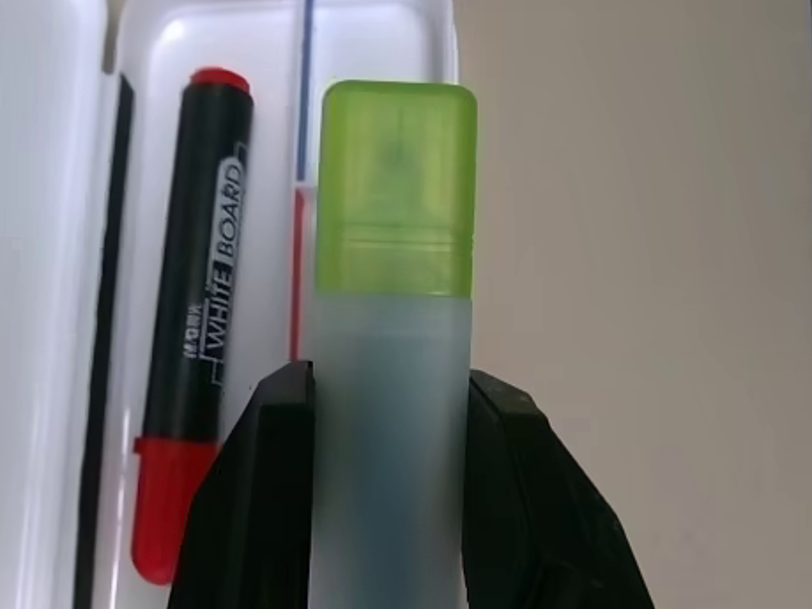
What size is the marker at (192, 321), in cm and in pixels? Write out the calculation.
Physical size ≈ 12.6 cm
Edges: (157, 583), (227, 71)
Size in the image = √((227 - 157)² + (583 - 71)²) = 517 px
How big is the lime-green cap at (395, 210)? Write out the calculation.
Physical size ≈ 3.2 cm
Edges: (393, 293), (399, 84)
Size in the image = √((399 - 393)² + (293 - 84)²) = 209 px
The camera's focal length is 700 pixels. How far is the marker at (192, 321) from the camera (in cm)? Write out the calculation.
Depth = focal length · physical size / size in the image = 700 · 12.6 / 517 = 17.1 cm
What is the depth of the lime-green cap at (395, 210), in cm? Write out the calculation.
Depth = focal length · physical size / size in the image = 700 · 3.2 / 209 = 10.7 cm
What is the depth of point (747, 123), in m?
0.169
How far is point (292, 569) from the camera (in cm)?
7.6
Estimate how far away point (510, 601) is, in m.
0.083
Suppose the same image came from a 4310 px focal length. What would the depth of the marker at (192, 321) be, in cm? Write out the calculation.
Depth = focal length · physical size / size in the image = 4310 · 12.6 / 517 = 105.0 cm
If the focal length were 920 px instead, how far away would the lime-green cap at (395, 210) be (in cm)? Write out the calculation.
Depth = focal length · physical size / size in the image = 920 · 3.2 / 209 = 14.1 cm
